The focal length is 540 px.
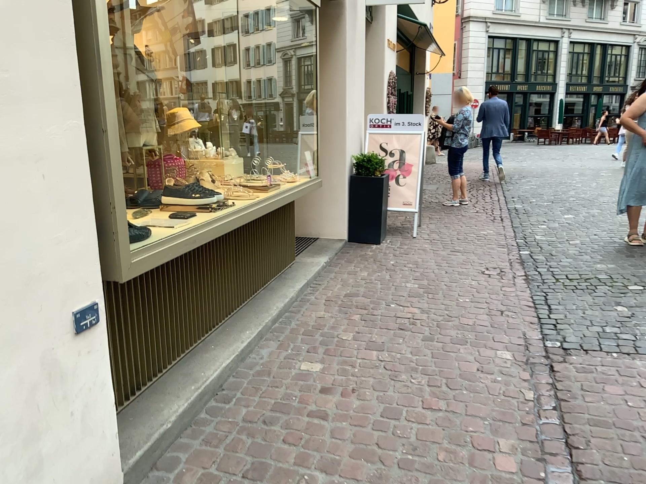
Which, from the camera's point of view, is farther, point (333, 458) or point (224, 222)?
point (224, 222)

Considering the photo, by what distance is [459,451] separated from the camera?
222 cm

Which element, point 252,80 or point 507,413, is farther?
point 252,80

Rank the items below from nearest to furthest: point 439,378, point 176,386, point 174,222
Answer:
1. point 174,222
2. point 176,386
3. point 439,378

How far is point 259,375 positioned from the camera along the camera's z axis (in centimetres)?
285

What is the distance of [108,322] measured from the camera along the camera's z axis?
7.24 ft

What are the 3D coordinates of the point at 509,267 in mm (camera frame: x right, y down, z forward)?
(1692, 220, 4734)

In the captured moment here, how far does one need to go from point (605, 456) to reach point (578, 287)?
223 centimetres

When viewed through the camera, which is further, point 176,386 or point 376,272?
point 376,272

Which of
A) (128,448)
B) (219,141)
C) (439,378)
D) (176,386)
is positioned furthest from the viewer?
(219,141)

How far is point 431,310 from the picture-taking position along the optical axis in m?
3.75

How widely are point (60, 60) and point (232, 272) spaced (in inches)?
78.5

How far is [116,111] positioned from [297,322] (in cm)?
204

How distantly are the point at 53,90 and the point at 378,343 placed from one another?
7.48 ft

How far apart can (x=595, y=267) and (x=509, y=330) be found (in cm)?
177

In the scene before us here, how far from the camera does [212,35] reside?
4406 millimetres

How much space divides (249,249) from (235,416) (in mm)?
1408

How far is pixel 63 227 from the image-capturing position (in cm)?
158

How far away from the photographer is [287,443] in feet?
7.42

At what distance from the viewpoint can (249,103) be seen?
4598mm

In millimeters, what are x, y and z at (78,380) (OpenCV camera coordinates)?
(-745, 431, 1674)

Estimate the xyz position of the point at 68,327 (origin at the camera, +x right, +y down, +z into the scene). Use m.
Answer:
(-0.75, 0.26, 1.62)

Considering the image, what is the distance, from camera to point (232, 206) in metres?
2.85
